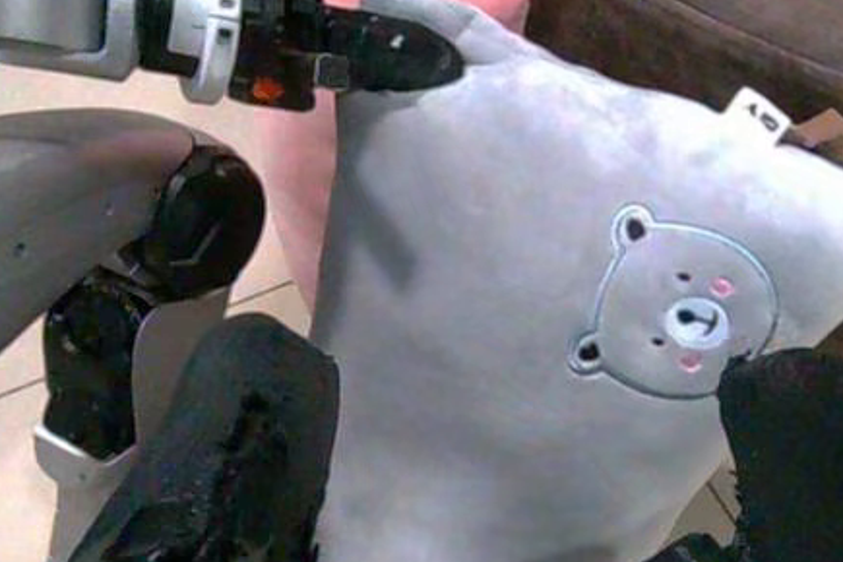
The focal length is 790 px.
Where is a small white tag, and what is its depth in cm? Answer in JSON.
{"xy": [752, 109], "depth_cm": 32.4}
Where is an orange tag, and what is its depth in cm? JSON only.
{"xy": [830, 134], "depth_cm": 34.0}
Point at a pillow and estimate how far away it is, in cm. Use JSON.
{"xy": [562, 241], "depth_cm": 32.4}
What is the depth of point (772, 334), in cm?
30.9
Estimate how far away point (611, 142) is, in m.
0.311
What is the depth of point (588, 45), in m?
0.400
